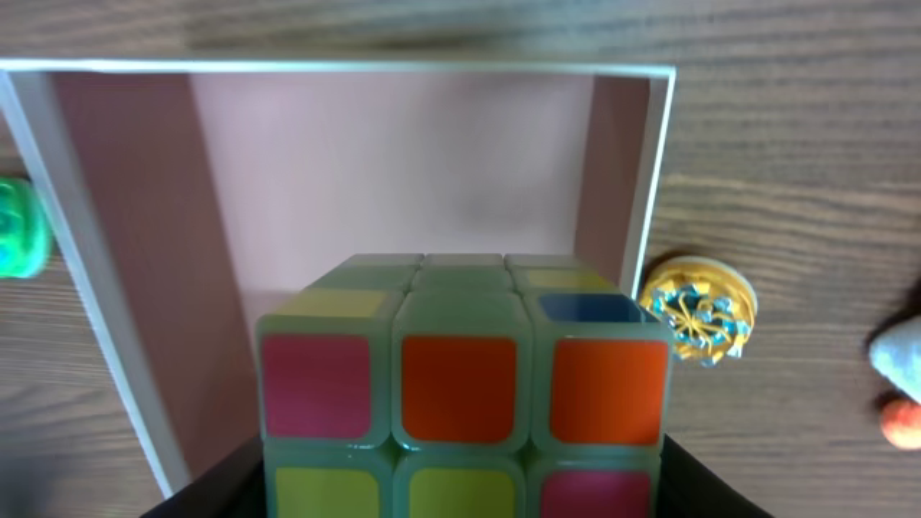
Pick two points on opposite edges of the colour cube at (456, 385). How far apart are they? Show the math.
Real size ≈ 5.4 cm
Endpoints: (261, 385), (667, 385)
Size in the image = 667 − 261 = 406 px
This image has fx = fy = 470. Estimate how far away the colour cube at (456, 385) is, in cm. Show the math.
Distance from the camera = focal length × real size ÷ size in the image = 470 × 5.4 ÷ 406 = 6.3 cm
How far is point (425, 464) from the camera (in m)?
0.064
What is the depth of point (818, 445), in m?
0.294
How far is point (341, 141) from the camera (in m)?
0.226
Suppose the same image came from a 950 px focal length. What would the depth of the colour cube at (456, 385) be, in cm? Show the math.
Distance from the camera = focal length × real size ÷ size in the image = 950 × 5.4 ÷ 406 = 12.6 cm
